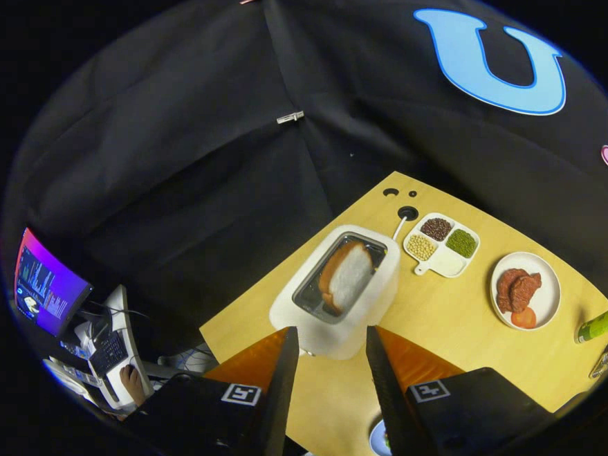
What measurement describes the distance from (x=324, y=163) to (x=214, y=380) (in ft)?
3.070

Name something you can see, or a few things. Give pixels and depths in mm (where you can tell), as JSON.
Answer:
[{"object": "green bottle", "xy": [604, 322]}, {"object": "white toaster", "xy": [337, 295], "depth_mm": 272}, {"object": "round white plate", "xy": [526, 290]}, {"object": "white divided dish", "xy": [443, 244], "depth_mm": 442}]

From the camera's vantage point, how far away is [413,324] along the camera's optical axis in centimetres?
35.8

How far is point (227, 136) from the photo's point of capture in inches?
26.66

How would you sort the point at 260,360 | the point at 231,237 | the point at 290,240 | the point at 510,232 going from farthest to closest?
the point at 290,240 > the point at 231,237 > the point at 510,232 > the point at 260,360

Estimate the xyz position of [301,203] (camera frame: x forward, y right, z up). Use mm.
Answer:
(951, -13, 117)

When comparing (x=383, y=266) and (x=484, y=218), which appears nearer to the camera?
(x=383, y=266)

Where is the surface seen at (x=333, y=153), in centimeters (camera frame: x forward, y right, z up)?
(88.2, 11.4, 35.1)

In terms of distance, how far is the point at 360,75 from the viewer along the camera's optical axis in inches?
20.06

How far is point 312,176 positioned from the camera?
916 millimetres

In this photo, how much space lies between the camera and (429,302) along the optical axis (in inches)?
14.89

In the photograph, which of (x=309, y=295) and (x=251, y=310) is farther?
(x=251, y=310)

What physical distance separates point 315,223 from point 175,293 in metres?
0.750

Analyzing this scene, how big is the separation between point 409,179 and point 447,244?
0.319 m

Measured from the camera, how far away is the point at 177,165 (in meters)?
0.633

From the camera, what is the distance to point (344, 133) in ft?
2.536

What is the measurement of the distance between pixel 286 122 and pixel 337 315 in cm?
76.1

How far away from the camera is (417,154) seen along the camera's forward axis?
60.4cm
